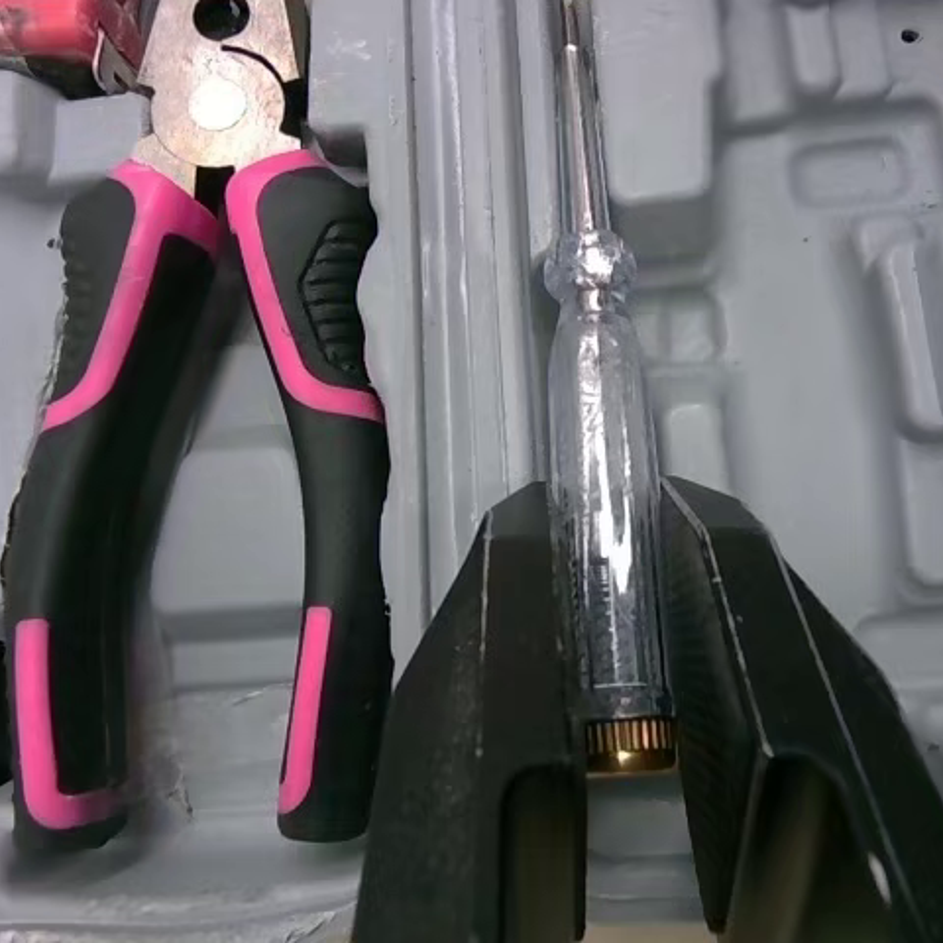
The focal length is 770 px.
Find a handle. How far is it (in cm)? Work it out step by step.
Pixel: (305, 226)
Endpoints: (295, 151), (354, 835)
Size in the image = √((354 − 295)² + (835 − 151)²) = 687 px
True size ≈ 10.0 cm
Distance from the camera = focal length × true size ÷ size in the image = 770 × 10.0 ÷ 687 = 11.2 cm
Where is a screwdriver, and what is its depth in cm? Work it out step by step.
Pixel: (606, 480)
Endpoints: (550, 389), (646, 383)
Size in the image = √((646 − 550)² + (389 − 383)²) = 96 px
True size ≈ 1.3 cm
Distance from the camera = focal length × true size ÷ size in the image = 770 × 1.3 ÷ 96 = 10.4 cm
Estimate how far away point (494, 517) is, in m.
0.090
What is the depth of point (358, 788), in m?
0.104
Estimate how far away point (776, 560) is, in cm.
7.5
